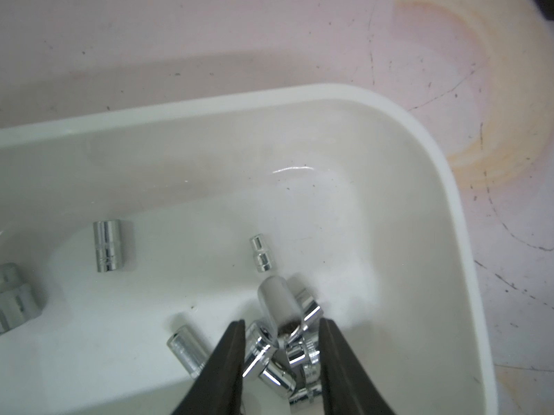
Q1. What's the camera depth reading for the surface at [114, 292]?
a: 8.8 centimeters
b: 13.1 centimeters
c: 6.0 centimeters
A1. b

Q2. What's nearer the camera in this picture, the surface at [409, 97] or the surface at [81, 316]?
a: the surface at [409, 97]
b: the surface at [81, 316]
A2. b

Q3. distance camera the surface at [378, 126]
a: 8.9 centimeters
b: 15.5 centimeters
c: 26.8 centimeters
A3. a

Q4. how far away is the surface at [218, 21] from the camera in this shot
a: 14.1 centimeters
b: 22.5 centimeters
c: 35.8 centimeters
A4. a

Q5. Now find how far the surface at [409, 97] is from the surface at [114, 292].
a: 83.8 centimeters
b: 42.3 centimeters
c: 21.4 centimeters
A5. c

